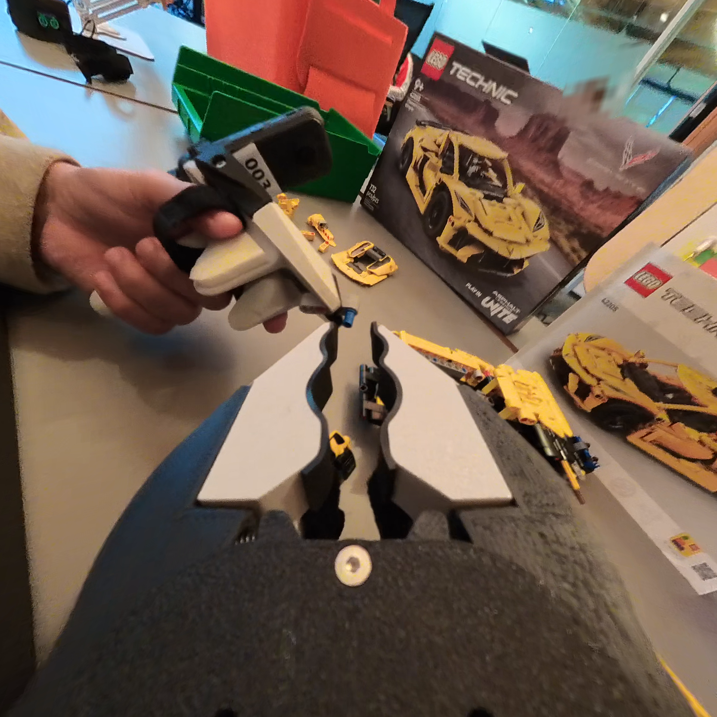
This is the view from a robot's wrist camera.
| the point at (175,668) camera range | 0.040 meters |
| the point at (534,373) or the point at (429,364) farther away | the point at (534,373) |
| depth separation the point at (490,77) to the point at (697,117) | 0.565 meters |
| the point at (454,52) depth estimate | 0.429 meters |
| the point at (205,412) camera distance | 0.209 meters |
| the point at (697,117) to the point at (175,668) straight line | 1.669 meters |
